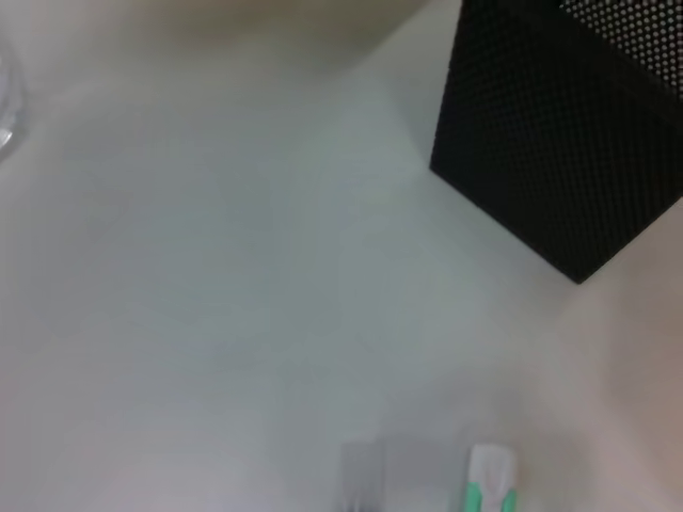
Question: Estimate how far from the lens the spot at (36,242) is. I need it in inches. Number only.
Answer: 9.6

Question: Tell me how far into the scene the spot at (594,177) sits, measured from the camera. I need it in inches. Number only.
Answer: 7.2

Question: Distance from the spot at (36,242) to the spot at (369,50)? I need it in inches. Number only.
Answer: 5.9

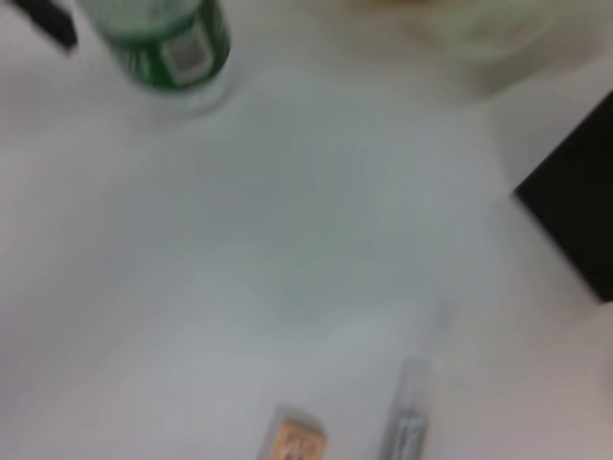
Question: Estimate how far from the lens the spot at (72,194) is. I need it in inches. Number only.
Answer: 11.8

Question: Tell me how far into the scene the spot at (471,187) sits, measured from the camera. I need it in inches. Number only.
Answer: 11.8

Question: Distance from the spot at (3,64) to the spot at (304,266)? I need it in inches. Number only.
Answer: 7.9

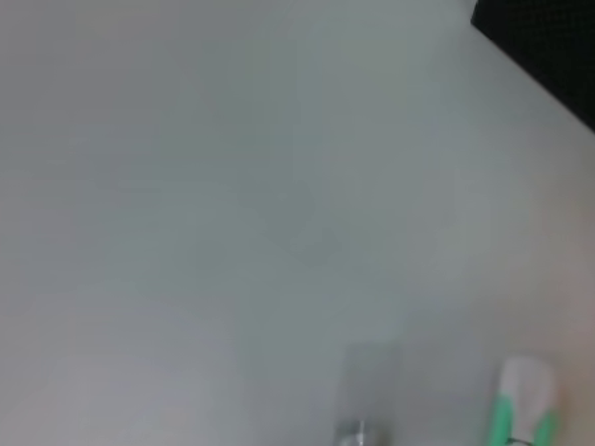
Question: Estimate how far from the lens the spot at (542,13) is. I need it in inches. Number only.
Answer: 8.4

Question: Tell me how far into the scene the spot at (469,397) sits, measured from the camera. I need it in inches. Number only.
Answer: 8.8

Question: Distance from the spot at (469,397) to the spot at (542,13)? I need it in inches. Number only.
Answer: 4.2

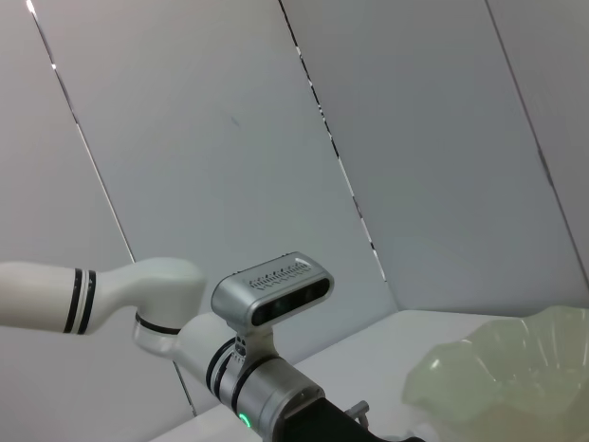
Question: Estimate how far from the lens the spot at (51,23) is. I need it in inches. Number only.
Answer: 35.3

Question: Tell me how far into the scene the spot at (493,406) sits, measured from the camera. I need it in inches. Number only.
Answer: 20.5

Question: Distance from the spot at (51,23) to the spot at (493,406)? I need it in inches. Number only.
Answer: 32.2

